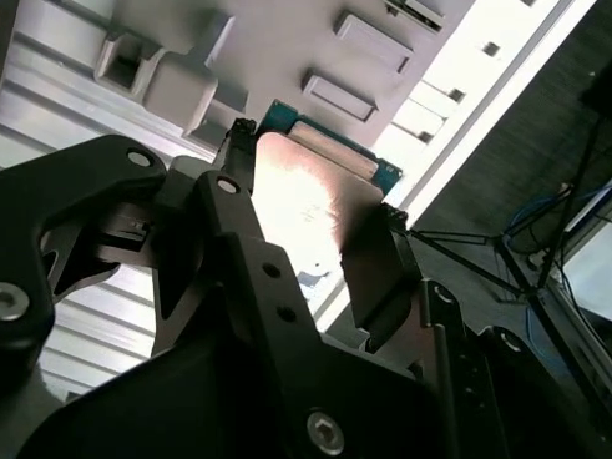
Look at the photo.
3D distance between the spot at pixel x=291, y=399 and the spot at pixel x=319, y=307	44.5 cm
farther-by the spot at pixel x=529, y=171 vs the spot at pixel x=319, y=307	87.5 cm
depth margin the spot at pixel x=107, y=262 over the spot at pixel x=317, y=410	3.7 cm
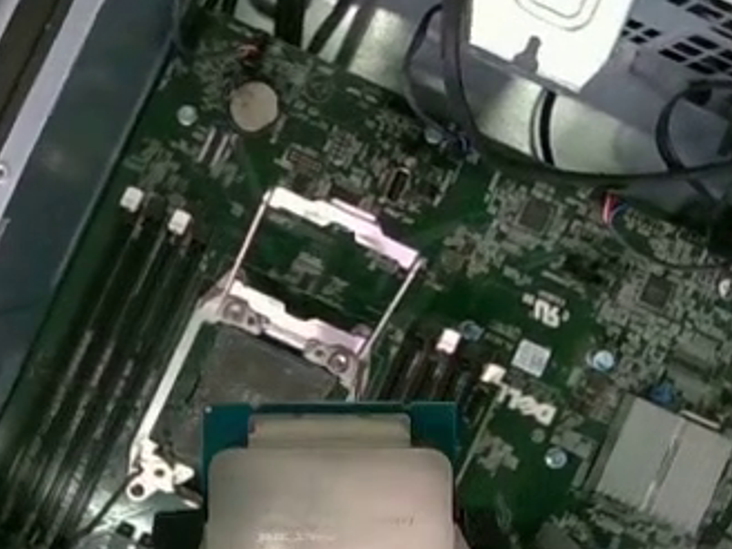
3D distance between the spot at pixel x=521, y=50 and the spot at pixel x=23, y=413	23.7 cm
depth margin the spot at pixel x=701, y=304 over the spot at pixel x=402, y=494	22.2 cm
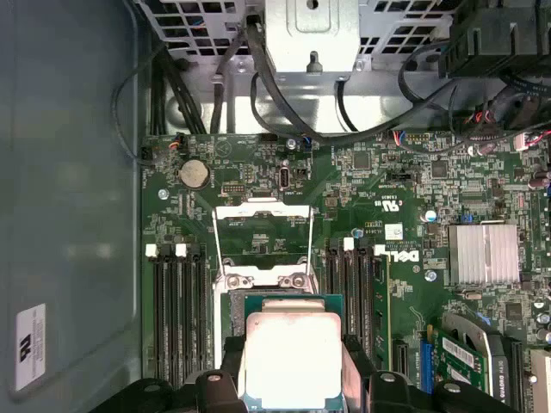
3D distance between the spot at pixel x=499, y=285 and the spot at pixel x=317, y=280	13.3 cm
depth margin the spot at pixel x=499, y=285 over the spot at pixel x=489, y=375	6.4 cm
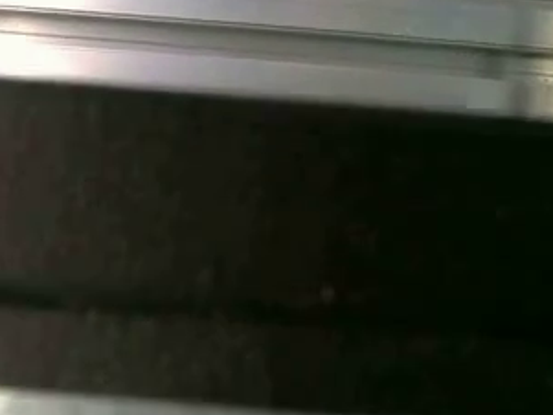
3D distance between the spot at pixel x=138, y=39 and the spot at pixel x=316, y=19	5.2 cm
